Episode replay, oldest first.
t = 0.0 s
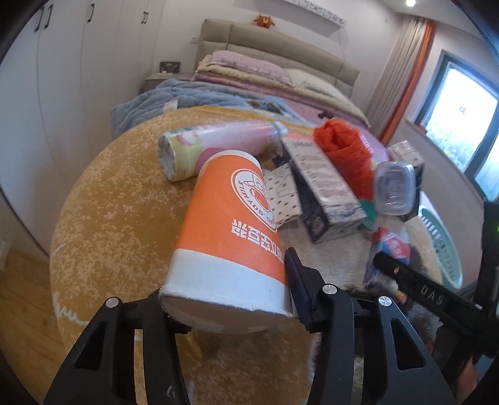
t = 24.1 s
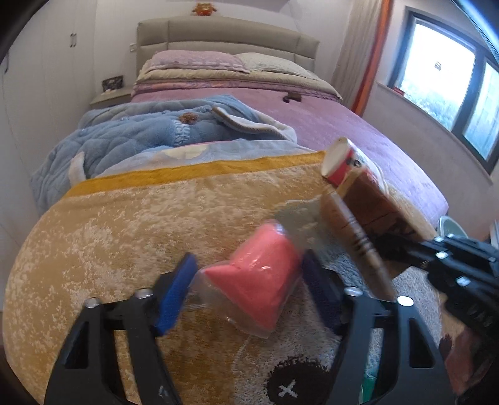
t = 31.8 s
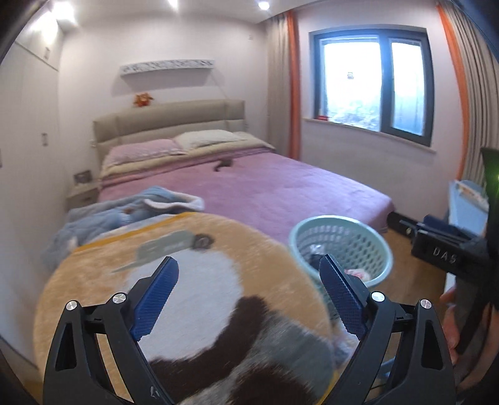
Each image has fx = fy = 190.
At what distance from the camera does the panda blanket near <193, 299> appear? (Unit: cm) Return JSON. {"answer_cm": 27.3}
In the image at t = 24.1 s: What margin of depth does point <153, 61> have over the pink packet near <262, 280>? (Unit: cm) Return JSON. {"answer_cm": 83.2}
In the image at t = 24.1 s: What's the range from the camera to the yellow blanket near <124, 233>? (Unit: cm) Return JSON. {"answer_cm": 12.0}
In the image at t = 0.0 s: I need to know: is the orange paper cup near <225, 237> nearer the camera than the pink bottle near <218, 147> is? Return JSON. {"answer": true}
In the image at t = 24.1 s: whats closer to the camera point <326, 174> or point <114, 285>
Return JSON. {"answer": "point <114, 285>"}
